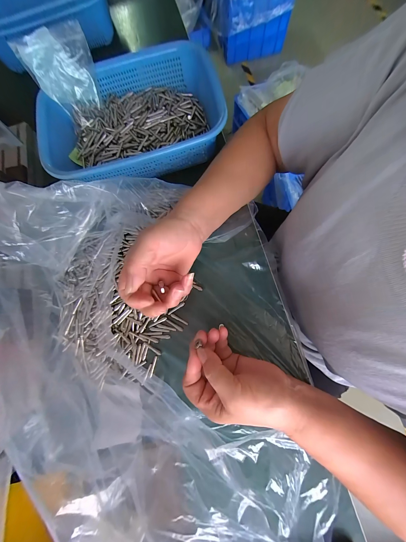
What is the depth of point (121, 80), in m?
0.305
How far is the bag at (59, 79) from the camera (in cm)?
34.2
